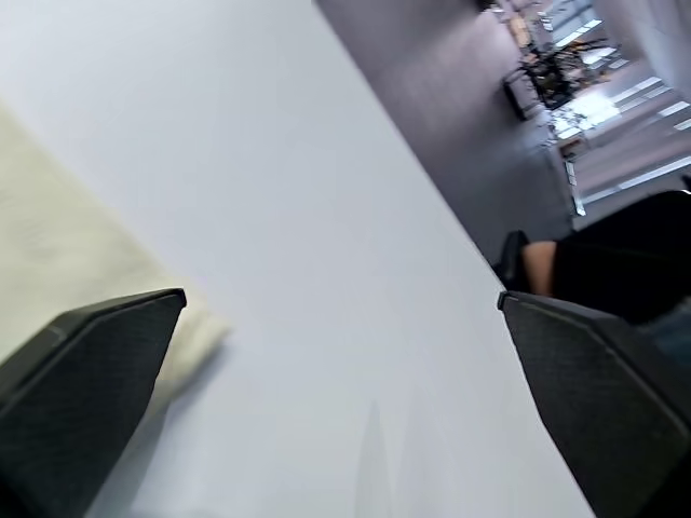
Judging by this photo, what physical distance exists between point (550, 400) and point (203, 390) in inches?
3.96

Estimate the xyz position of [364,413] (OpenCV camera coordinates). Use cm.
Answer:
(0.9, 6.6, 15.8)

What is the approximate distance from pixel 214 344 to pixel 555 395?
103 mm

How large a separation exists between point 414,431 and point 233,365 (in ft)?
0.362

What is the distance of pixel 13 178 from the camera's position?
0.092 metres

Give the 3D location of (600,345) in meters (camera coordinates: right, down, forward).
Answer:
(0.047, 0.013, 0.060)

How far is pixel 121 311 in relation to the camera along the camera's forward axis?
73 millimetres

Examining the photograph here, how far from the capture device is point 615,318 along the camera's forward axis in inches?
2.57

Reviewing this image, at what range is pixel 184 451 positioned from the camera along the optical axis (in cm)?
10.0

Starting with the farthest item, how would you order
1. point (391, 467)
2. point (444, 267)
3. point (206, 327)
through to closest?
1. point (444, 267)
2. point (391, 467)
3. point (206, 327)

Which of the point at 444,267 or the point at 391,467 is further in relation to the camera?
the point at 444,267

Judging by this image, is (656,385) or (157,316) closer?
(656,385)

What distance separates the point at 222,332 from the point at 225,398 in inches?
0.90

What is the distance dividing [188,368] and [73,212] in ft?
0.196

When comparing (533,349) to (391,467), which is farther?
(391,467)

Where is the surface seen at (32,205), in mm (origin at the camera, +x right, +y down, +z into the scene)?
(-90, -21, 94)

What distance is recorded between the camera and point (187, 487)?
0.098 metres

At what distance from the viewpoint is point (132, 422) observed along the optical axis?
0.248 feet

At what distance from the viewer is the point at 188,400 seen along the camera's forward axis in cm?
10.6

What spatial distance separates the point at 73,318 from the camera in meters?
0.065

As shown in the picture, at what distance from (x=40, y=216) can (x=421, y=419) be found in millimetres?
188

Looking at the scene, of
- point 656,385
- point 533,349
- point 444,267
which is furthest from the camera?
point 444,267

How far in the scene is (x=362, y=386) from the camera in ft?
0.534
